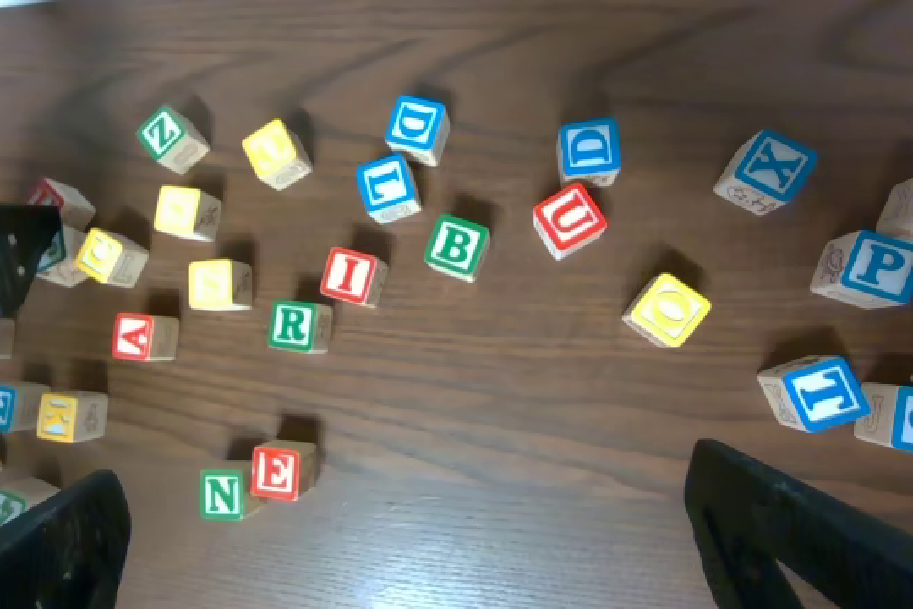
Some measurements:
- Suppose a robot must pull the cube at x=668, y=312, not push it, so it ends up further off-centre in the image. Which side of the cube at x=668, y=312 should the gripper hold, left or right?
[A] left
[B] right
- [B] right
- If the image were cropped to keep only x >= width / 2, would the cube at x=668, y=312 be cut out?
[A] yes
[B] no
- [B] no
